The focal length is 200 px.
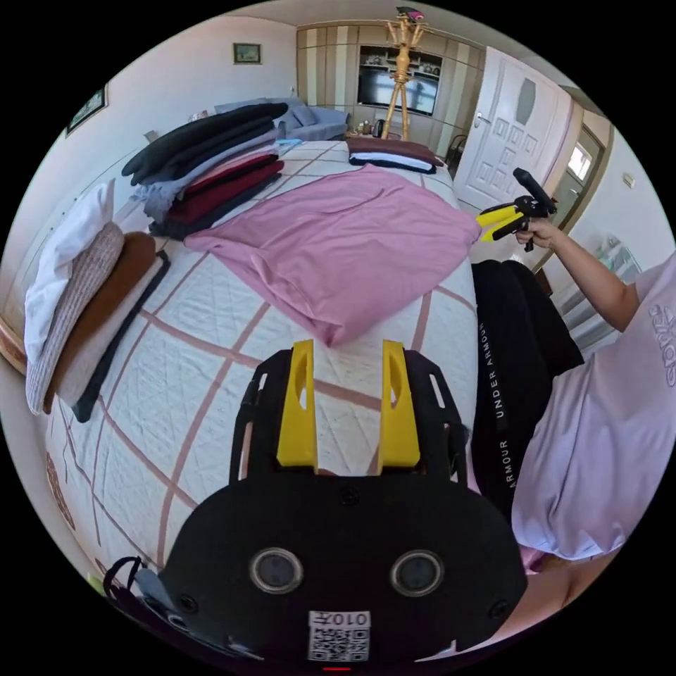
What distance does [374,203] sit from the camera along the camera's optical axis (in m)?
0.346

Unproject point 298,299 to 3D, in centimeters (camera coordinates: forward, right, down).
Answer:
(22.2, -4.8, -5.4)

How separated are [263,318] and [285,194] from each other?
34.8 centimetres

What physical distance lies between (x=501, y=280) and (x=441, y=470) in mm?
447

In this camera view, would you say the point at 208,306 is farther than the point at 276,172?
No

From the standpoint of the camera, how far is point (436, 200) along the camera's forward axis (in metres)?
0.383

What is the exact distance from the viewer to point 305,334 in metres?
0.214

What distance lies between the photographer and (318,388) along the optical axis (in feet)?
0.622

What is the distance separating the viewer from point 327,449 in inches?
6.51

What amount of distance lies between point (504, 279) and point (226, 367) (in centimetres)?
52.1

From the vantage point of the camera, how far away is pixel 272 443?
66 mm

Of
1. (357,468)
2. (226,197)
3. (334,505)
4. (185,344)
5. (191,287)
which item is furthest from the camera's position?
(226,197)

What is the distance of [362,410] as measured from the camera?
181mm

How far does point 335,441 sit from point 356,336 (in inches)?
4.30

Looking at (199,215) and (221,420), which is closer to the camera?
(221,420)

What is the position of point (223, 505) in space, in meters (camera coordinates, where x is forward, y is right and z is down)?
(0.041, -0.034, 0.047)

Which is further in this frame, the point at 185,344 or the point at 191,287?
the point at 191,287

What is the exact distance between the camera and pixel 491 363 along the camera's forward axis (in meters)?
0.286

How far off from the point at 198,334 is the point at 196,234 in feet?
0.758

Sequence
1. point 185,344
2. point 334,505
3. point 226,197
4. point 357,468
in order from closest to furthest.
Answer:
point 334,505
point 357,468
point 185,344
point 226,197

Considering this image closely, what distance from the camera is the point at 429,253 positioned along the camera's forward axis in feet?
0.922

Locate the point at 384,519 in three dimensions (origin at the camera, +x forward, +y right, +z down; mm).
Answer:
(40, 12, 46)

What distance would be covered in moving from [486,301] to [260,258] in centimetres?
41.8
